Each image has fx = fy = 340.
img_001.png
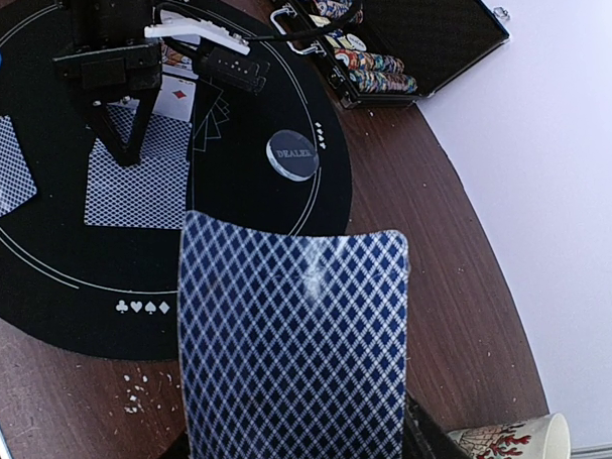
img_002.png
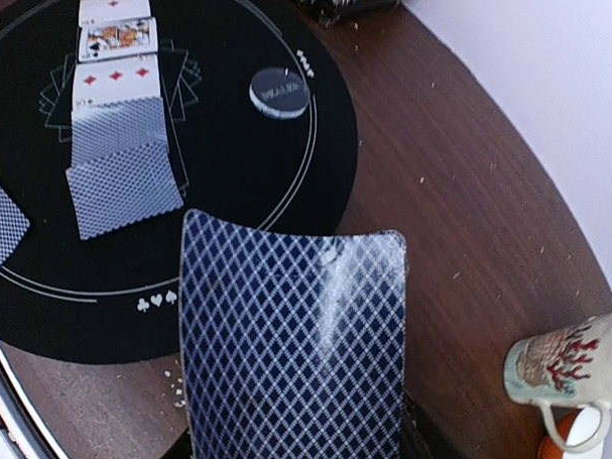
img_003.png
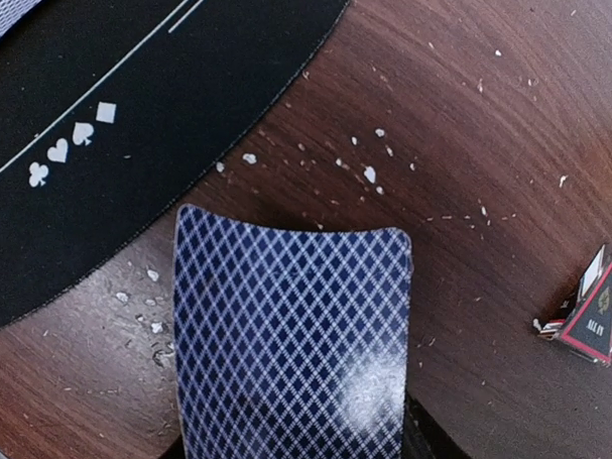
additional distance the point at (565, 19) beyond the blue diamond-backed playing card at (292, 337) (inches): 3
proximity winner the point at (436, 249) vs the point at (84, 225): point at (84, 225)
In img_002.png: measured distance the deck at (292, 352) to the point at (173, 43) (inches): 14
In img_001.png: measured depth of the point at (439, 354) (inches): 15
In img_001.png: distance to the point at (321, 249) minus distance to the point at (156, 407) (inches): -5
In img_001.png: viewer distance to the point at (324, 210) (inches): 14
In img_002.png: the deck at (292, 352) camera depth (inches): 3
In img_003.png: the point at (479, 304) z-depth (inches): 5
